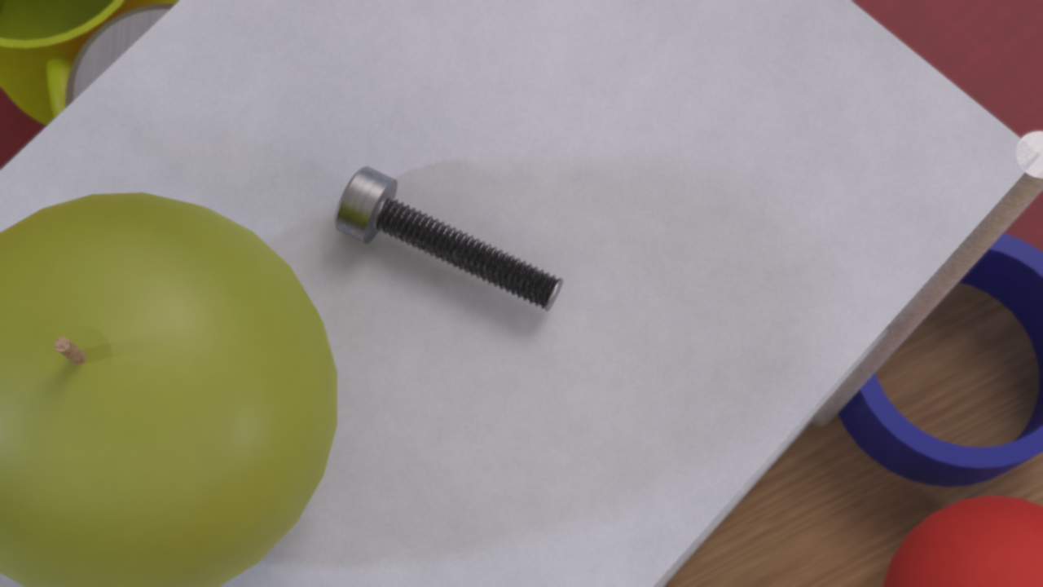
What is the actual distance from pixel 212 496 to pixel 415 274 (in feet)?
0.287

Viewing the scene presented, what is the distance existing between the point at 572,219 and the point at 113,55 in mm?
262

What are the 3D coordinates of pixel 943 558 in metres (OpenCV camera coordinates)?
(0.146, 0.092, 0.576)

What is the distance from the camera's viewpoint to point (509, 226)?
0.362 meters

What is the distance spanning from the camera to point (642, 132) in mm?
367

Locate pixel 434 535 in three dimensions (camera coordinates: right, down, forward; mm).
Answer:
(-18, 50, 345)

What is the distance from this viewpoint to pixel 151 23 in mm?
570

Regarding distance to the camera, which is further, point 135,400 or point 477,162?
point 477,162

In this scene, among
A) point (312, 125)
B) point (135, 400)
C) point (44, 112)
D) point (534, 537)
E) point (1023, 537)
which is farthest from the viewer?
point (44, 112)

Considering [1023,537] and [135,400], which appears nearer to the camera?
[135,400]

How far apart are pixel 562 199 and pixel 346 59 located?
58mm

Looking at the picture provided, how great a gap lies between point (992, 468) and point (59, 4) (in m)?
0.421

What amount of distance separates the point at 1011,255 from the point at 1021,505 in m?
0.095

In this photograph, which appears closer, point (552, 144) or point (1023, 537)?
point (552, 144)

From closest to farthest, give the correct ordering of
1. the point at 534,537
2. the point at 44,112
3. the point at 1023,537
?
1. the point at 534,537
2. the point at 1023,537
3. the point at 44,112

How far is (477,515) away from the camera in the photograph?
346 mm

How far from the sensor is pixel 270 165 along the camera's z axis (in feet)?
1.202

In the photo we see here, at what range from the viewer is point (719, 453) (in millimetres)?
349

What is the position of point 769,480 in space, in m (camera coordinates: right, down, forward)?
(0.097, 0.073, 0.650)

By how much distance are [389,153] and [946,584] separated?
299 millimetres

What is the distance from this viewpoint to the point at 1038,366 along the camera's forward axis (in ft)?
2.163

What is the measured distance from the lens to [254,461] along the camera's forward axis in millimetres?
291

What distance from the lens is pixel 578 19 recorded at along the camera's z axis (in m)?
0.374
